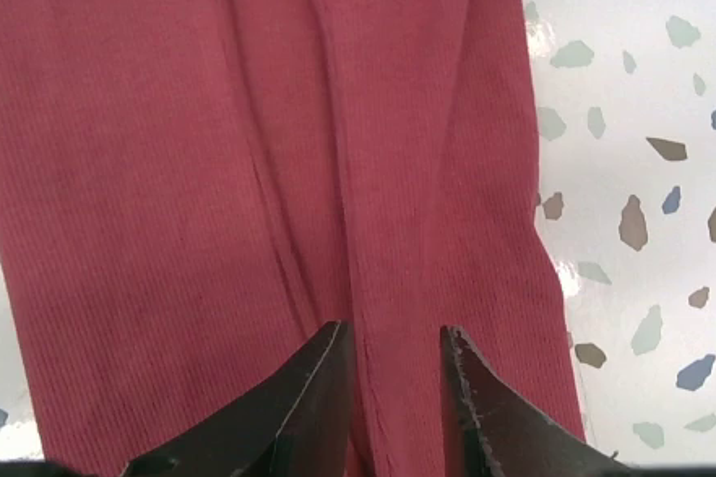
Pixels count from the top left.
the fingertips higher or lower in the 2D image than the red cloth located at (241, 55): lower
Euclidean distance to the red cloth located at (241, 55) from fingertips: 108 mm
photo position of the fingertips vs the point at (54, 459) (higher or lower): higher
